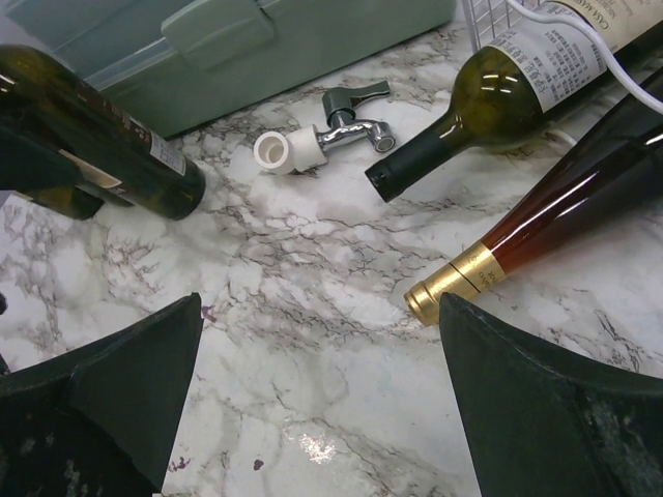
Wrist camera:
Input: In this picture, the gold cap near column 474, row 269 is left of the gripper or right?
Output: Right.
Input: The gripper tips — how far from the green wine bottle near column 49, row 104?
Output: Around 12.0 inches.
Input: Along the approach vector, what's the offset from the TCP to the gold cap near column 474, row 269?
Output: Around 2.9 inches.
